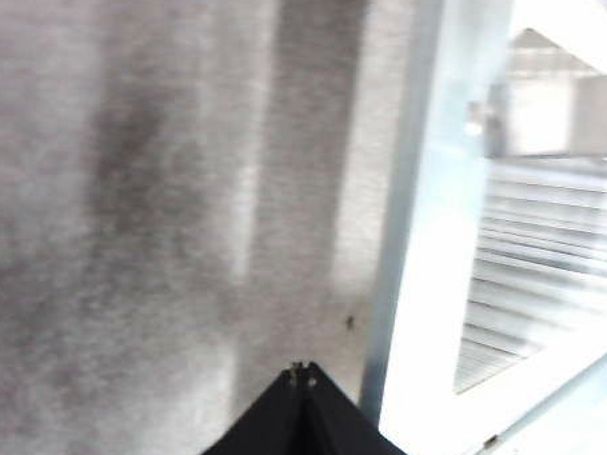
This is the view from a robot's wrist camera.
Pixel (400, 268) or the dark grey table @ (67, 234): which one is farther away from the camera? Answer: Looking at pixel (400, 268) and the dark grey table @ (67, 234), the one further back is pixel (400, 268).
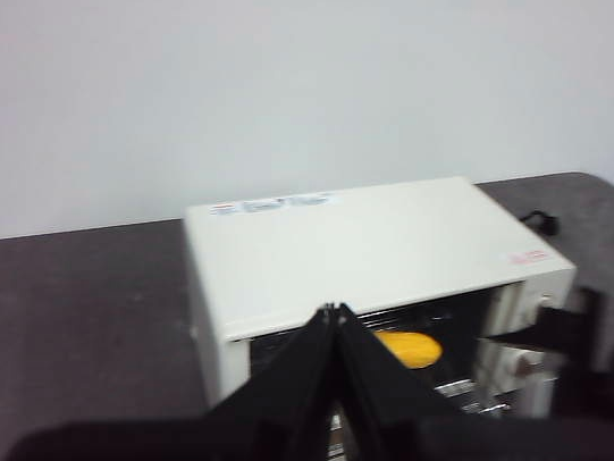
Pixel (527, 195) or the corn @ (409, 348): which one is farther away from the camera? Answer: Looking at pixel (527, 195) and the corn @ (409, 348), the one further back is pixel (527, 195).
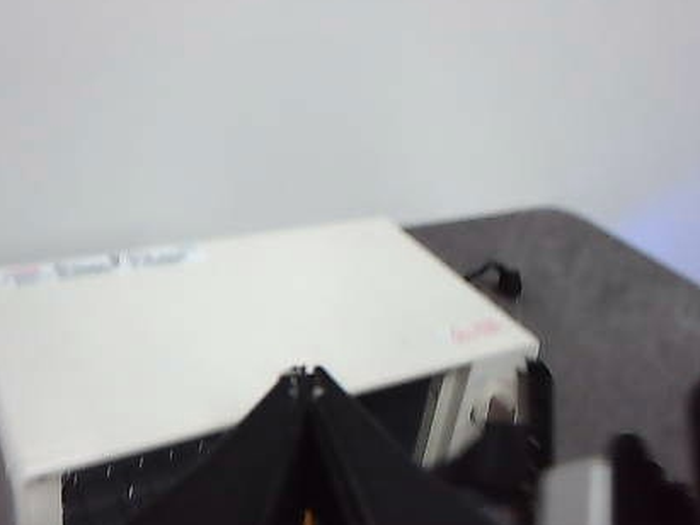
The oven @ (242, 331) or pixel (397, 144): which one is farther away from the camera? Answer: Looking at the oven @ (242, 331) and pixel (397, 144), the one further back is pixel (397, 144).
